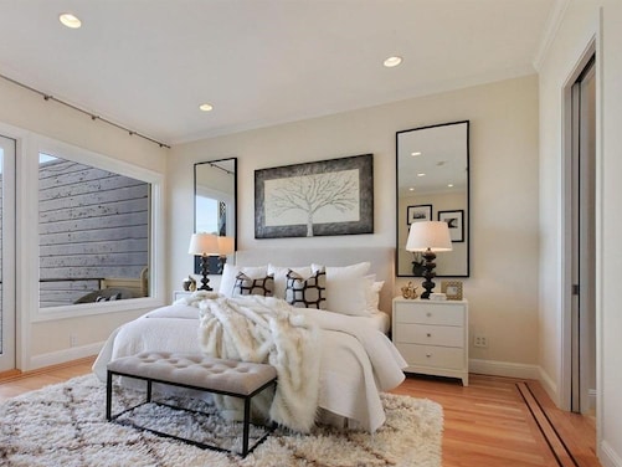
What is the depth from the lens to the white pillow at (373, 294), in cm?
353.3
